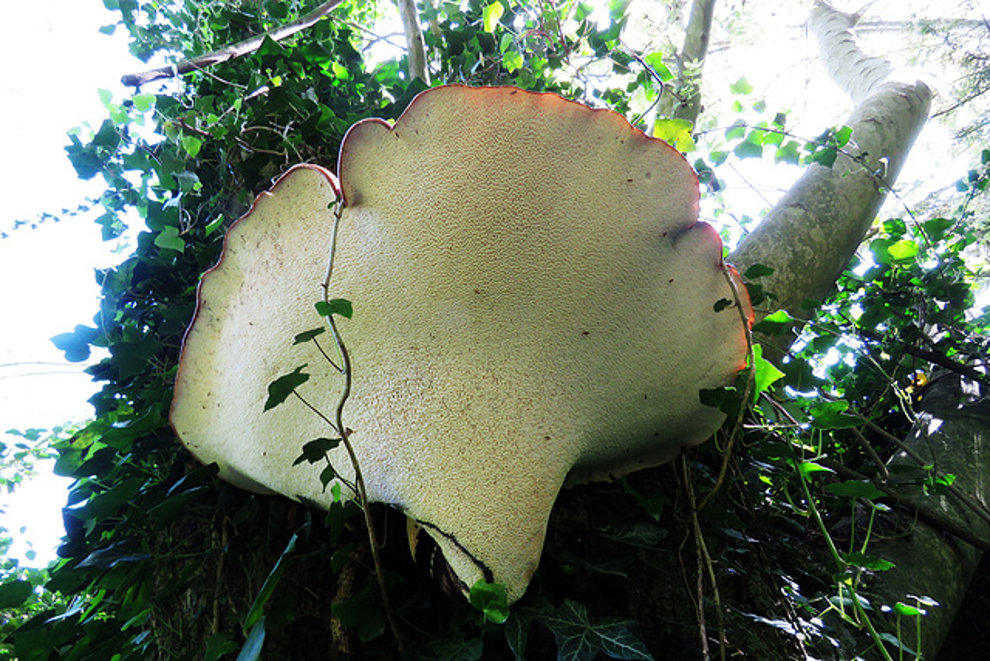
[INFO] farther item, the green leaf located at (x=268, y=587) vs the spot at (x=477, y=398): The spot at (x=477, y=398)
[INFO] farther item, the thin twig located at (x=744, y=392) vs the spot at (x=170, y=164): The spot at (x=170, y=164)
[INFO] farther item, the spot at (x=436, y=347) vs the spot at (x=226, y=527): The spot at (x=226, y=527)
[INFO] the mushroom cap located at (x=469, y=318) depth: 447 millimeters
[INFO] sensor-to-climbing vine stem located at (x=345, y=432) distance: 438 millimeters
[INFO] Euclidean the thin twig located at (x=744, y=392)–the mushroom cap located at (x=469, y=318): 232 millimeters
